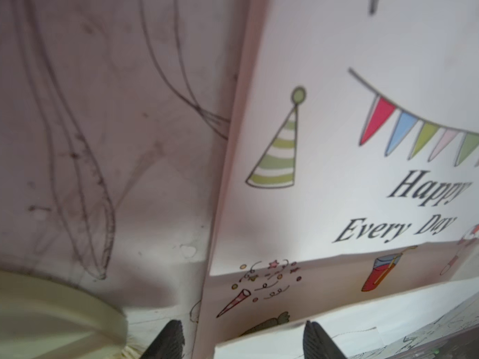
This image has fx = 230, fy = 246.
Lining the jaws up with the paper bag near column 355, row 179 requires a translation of four centimetres to the right and six centimetres up.
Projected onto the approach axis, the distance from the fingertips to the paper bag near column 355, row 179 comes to two centimetres.
